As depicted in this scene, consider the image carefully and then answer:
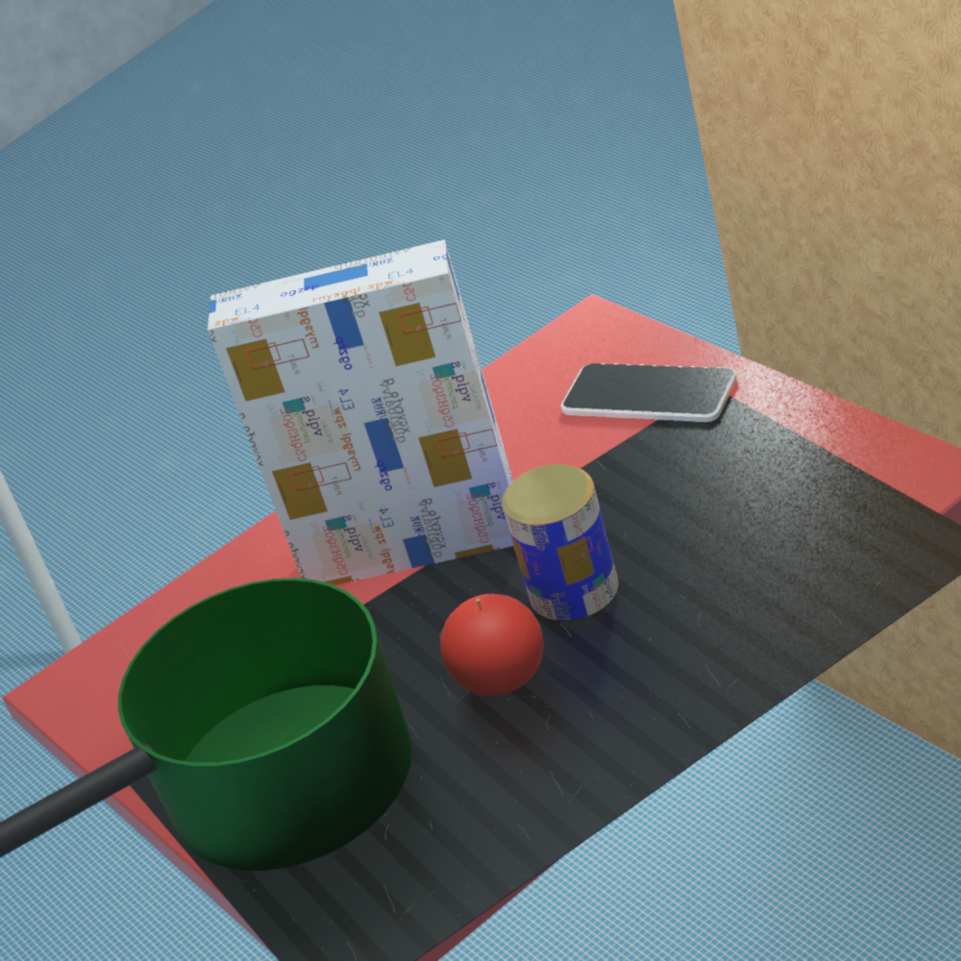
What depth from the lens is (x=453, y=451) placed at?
1.675m

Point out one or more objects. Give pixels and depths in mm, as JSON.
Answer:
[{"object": "pot", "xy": [246, 704], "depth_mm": 1650}, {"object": "can", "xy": [560, 542], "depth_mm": 1590}]

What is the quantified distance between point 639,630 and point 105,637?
47.9cm

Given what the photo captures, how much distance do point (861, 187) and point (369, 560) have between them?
594mm

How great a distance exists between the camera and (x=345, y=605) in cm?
156.5

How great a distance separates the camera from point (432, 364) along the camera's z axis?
162.4 cm

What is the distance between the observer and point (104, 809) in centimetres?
260.5

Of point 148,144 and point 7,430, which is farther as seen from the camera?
point 148,144

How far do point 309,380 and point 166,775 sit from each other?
13.56 inches

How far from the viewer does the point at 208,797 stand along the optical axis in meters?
1.461

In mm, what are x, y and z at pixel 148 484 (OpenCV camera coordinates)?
(-516, 7, 3165)

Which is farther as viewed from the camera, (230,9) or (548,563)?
(230,9)

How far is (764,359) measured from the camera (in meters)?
2.194

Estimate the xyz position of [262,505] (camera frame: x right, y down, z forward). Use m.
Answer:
(-0.326, 0.037, 3.051)

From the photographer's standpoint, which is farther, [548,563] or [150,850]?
[150,850]

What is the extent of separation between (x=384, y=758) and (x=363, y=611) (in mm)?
111

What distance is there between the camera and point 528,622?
1.566 metres

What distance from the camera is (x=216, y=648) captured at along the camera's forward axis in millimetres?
1612
